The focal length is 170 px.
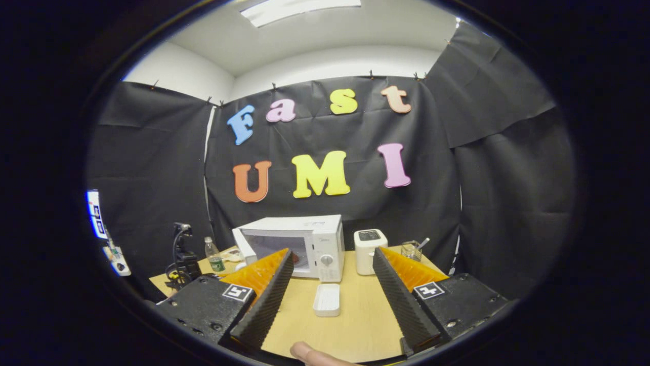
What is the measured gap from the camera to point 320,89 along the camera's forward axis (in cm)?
104.8

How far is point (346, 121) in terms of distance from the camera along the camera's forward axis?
3.263 ft

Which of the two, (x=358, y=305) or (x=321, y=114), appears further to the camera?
(x=321, y=114)

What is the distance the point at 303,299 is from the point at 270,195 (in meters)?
0.775

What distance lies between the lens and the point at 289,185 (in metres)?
1.029

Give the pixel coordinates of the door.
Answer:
(245,246)

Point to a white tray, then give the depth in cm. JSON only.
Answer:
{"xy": [327, 299], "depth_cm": 37.3}

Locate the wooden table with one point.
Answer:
(350, 321)

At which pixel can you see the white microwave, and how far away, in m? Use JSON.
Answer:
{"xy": [309, 241], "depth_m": 0.542}

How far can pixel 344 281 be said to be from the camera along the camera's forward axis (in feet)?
1.688

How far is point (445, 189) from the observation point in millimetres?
829

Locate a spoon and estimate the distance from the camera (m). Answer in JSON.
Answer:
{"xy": [424, 242], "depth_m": 0.514}

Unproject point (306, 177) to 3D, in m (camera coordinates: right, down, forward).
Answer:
(-0.119, -0.042, 1.018)

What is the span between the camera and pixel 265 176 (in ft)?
3.416

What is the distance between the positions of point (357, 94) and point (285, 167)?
0.780 m

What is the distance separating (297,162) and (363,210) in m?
0.537

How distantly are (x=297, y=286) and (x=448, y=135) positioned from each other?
4.172 feet

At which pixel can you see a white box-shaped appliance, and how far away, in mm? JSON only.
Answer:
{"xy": [369, 250], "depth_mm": 535}

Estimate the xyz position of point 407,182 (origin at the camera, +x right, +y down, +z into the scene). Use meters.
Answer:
(0.498, -0.007, 0.897)

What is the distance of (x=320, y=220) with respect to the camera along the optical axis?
694 millimetres

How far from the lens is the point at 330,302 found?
355 mm

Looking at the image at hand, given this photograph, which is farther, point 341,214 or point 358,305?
point 341,214

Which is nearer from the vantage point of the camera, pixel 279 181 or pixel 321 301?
pixel 321 301
